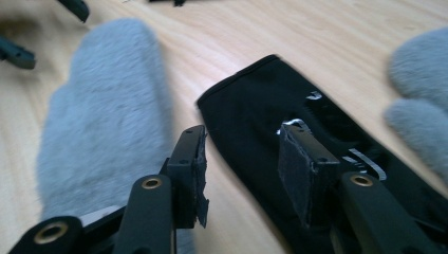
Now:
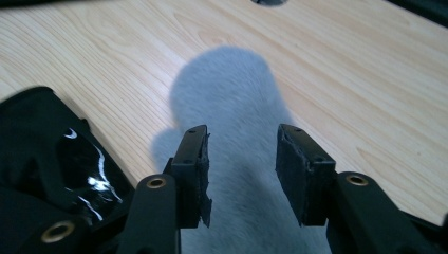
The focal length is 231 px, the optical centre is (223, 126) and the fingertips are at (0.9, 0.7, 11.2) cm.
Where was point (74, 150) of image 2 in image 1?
[323, 110]
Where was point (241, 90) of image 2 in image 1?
out of view
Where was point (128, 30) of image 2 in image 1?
[315, 16]
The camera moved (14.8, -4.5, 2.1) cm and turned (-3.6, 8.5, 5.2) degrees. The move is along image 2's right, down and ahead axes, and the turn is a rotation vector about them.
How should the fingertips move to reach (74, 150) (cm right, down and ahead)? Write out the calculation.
In image 1: (323, 110)
Lens distortion: small
With the camera's turn undone = (323, 110) rotated by (3.6, -8.5, -5.2) degrees = (283, 89)
Parallax in x = 283 − 74 = 209 px
Pixels from centre = 283 − 223 = 60 px
Depth = (focal length × move right − pixels from centre × move ahead) ÷ parallax = (231 × 14.8 − 60 × 2.1) ÷ 209 = (3418.8 − 126) ÷ 209 = 3292.8 ÷ 209 = 15.8 cm
Right of the camera ≈ -10.4 cm
Down from the camera ≈ 1.7 cm
Offset = (right, down, depth) − fingertips = (-10.4, 1.7, 15.8) − (0.9, 0.7, 11.2) = (-11.3, 1.0, 4.6) cm
Between the fingers? no
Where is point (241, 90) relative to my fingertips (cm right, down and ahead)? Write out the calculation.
In image 1: out of view, so can't triangulate
Estimated depth ≈ 19.2 cm
Right of the camera = (x − centre x) × depth ÷ focal length = (241 − 223) × 19.2 ÷ 231 = 1.5 cm
Down from the camera = (y − centre y) × depth ÷ focal length = (90 − 126) × 19.2 ÷ 231 = -3.0 cm
Offset = (right, down, depth) − fingertips = (1.5, -3.0, 19.2) − (0.9, 0.7, 11.2) = (0.6, -3.7, 8.0) cm
Between the fingers? no
